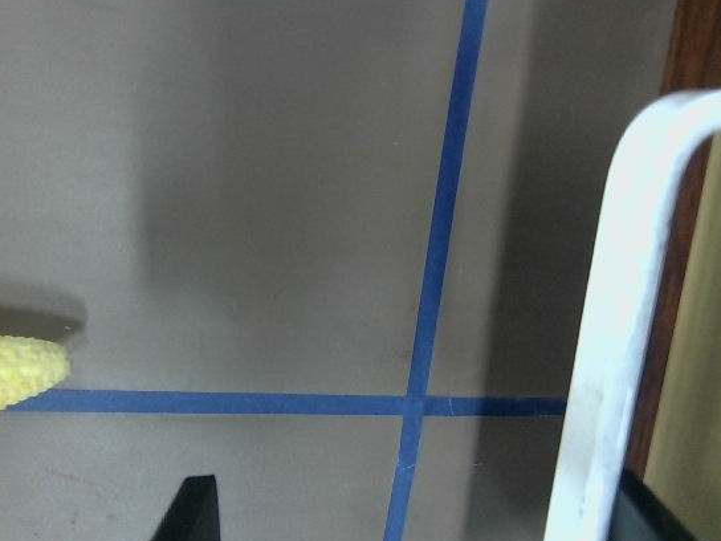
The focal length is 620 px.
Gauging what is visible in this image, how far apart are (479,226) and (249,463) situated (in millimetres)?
156

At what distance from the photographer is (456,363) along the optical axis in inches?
12.16

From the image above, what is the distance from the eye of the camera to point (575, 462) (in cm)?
14.7

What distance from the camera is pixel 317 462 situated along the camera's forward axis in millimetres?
304

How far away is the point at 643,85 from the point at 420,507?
23.9 cm

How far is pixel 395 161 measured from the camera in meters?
0.272

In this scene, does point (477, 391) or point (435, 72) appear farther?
point (477, 391)

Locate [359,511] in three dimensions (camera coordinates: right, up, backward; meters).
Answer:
(0.000, -0.124, -0.320)

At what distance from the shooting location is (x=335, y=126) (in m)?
0.262

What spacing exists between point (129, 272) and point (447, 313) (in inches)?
5.74

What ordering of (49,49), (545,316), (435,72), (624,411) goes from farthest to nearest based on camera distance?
(545,316) > (435,72) > (49,49) > (624,411)

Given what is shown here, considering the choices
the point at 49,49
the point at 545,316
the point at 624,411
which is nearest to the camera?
the point at 624,411

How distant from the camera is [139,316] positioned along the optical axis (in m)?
0.263

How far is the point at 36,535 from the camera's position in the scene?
280 mm

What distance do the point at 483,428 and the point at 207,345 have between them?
149 millimetres

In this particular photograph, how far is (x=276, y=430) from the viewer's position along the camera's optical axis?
0.965ft

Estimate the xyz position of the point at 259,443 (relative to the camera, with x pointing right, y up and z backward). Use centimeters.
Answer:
(-4.8, -8.2, -29.4)

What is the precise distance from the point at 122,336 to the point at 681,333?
21.7cm

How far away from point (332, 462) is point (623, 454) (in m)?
0.189

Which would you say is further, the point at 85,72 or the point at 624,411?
the point at 85,72

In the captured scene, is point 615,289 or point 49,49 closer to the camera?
point 615,289

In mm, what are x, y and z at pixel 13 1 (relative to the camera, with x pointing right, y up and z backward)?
(-124, 96, -219)

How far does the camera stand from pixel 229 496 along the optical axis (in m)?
0.299
